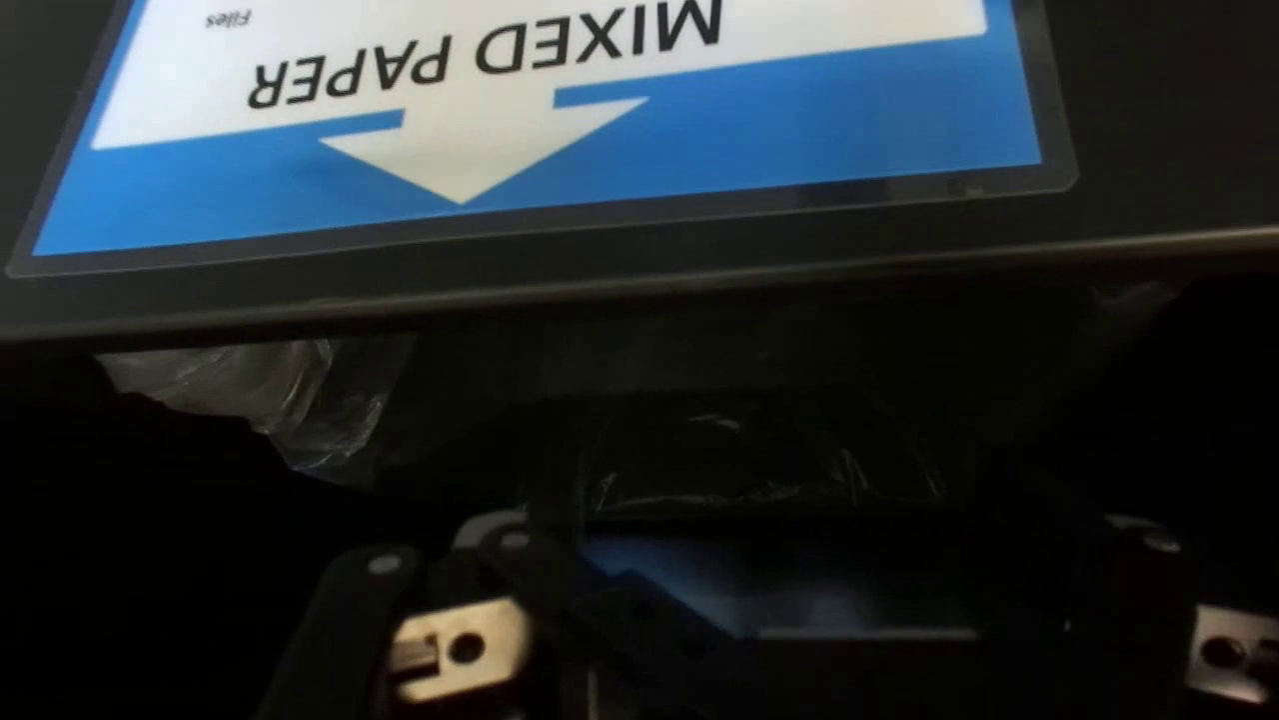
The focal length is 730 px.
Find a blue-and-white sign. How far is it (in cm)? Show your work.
Pixel: (295, 116)
Opposite edges: (83, 130), (1017, 42)
Span in the image = sqrt((1017 - 83)^2 + (130 - 42)^2) = 938 px
True span ≈ 28.4 cm
Distance = focal length * true span / span in the image = 730 * 28.4 / 938 = 22.1 cm
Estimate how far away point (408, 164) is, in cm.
20.6
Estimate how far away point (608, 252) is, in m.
0.18
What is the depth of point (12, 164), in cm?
24.5
